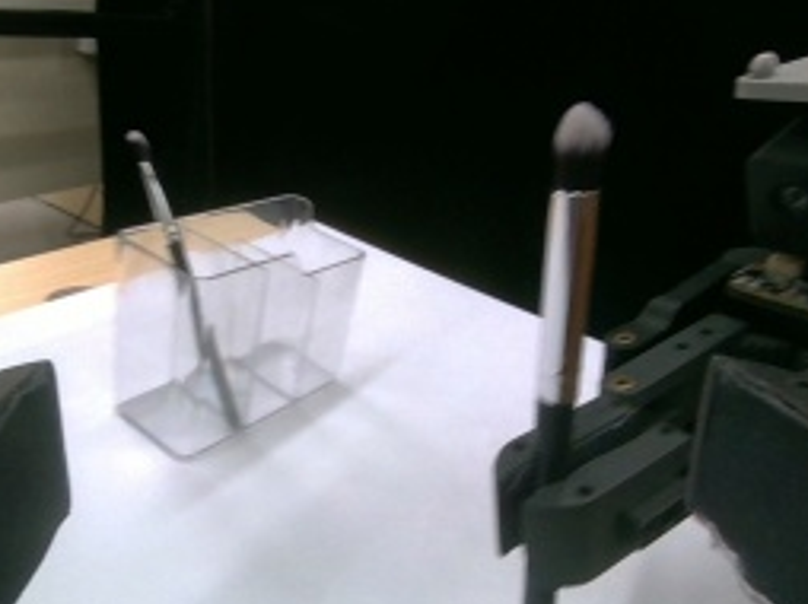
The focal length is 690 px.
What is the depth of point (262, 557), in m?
0.296
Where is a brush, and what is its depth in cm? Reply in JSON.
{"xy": [564, 281], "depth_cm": 12.9}
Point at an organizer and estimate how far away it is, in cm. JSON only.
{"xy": [271, 309], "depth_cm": 33.7}
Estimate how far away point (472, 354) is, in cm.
48.3
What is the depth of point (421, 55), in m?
1.078
